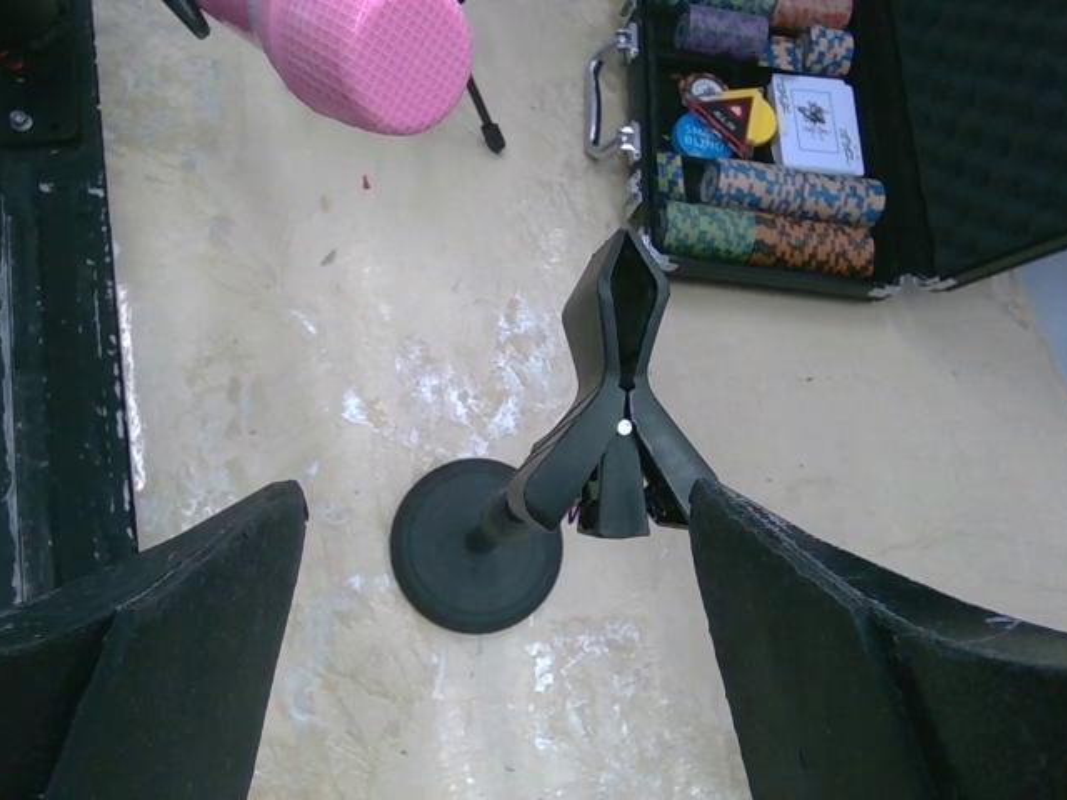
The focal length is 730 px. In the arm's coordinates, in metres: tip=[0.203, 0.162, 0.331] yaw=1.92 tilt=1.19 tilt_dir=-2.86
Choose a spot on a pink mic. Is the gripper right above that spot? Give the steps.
Pink mic: at (372, 57)
Going straight down, the gripper lands at: (411, 641)
Offset right in the picture ≈ -0.032 m
Offset up in the picture ≈ 0.106 m
Picture right, in the arm's axes = (cos(yaw), sin(yaw)) = (cos(1.92), sin(1.92)) = (-0.342, 0.940)
Picture up, in the arm's axes = (-sin(yaw), cos(yaw)) = (-0.940, -0.342)
Move = offset right * picture right + offset up * picture up = -0.032 * (-0.342, 0.940) + 0.106 * (-0.940, -0.342) = (-0.089, -0.066) m
Target = tip + move = (0.203, 0.162) + (-0.089, -0.066) = (0.114, 0.096) m
Distance to move = sqrt((-0.089)^2 + (-0.066)^2) = 0.111 m
Lined up (within 0.02 m)? 0.111 >= 0.02, so no
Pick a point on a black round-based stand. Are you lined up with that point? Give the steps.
Black round-based stand: at (475, 584)
Going straight down, the gripper lands at: (411, 641)
Offset right in the picture ≈ 0.038 m
Offset up in the picture ≈ 0.033 m
Picture right, in the arm's axes = (cos(yaw), sin(yaw)) = (cos(1.92), sin(1.92)) = (-0.342, 0.940)
Picture up, in the arm's axes = (-sin(yaw), cos(yaw)) = (-0.940, -0.342)
Move = offset right * picture right + offset up * picture up = 0.038 * (-0.342, 0.940) + 0.033 * (-0.940, -0.342) = (-0.044, 0.024) m
Target = tip + move = (0.203, 0.162) + (-0.044, 0.024) = (0.159, 0.186) m
Distance to move = sqrt((-0.044)^2 + 0.024^2) = 0.050 m
Lined up (within 0.02 m)? 0.050 >= 0.02, so no
